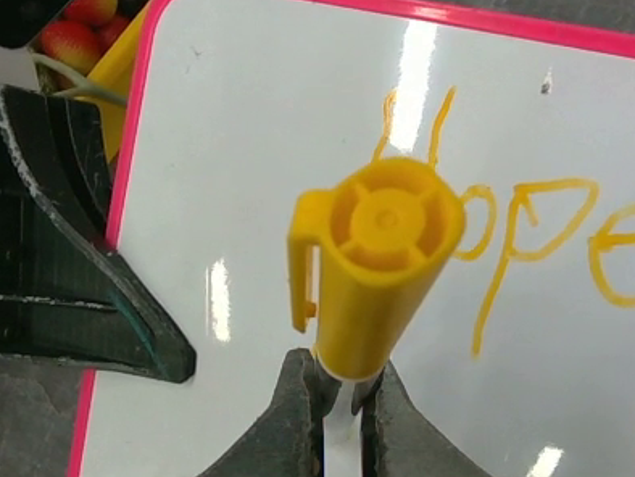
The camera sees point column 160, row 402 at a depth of 23.8 cm.
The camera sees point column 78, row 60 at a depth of 46.7 cm.
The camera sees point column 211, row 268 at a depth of 22.5 cm.
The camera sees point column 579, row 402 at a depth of 17.1 cm.
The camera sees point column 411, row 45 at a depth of 19.1 cm.
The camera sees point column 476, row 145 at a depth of 18.4 cm.
